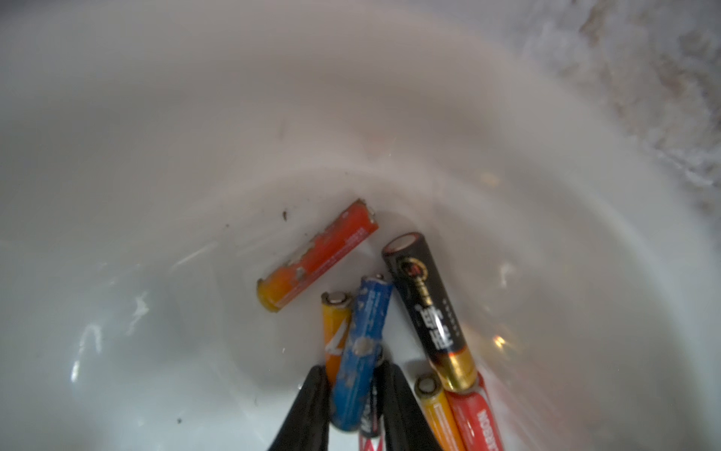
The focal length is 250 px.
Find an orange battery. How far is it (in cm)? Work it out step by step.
Location: (351, 227)
Opposite edges: (260, 302), (371, 211)
Span in pixels = √((371 − 260)² + (302 − 211)²) = 144 px
Real span ≈ 4.8 cm
Distance = focal length × real span / span in pixels = 250 × 4.8 / 144 = 8.3 cm
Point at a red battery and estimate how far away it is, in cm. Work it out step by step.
Location: (474, 418)
Opposite edges: (456, 423), (491, 412)
Span in pixels = √((491 − 456)² + (423 − 412)²) = 37 px
Real span ≈ 1.3 cm
Distance = focal length × real span / span in pixels = 250 × 1.3 / 37 = 8.8 cm
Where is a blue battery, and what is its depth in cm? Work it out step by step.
Location: (351, 387)
Opposite edges: (344, 348), (377, 356)
Span in pixels = √((377 − 344)² + (356 − 348)²) = 34 px
Real span ≈ 1.0 cm
Distance = focal length × real span / span in pixels = 250 × 1.0 / 34 = 7.4 cm
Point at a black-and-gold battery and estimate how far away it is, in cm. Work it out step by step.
Location: (406, 252)
Opposite edges: (399, 236), (462, 391)
Span in pixels = √((462 − 399)² + (391 − 236)²) = 167 px
Real span ≈ 5.1 cm
Distance = focal length × real span / span in pixels = 250 × 5.1 / 167 = 7.6 cm
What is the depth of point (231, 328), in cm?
9.0
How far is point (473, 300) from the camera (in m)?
0.091
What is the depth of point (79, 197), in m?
0.080
